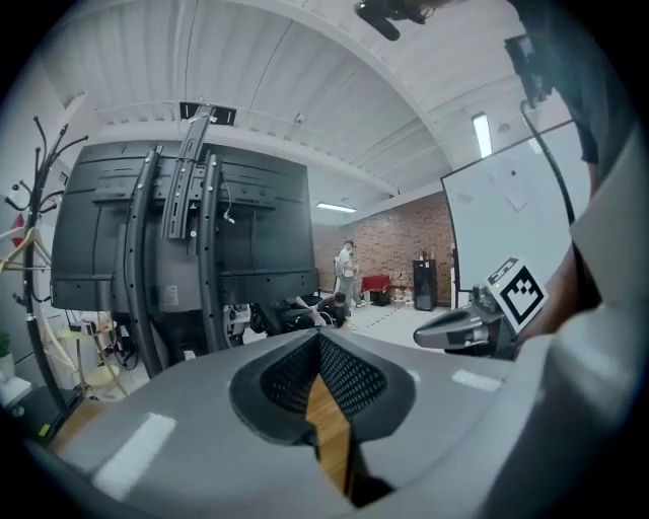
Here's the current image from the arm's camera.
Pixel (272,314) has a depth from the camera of 120 centimeters.
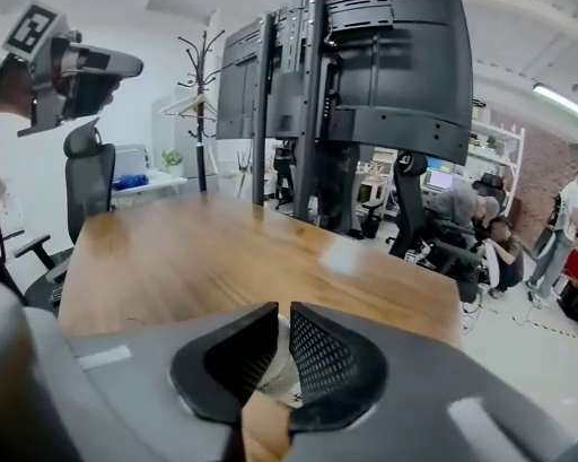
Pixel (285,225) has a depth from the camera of 49 centimeters.
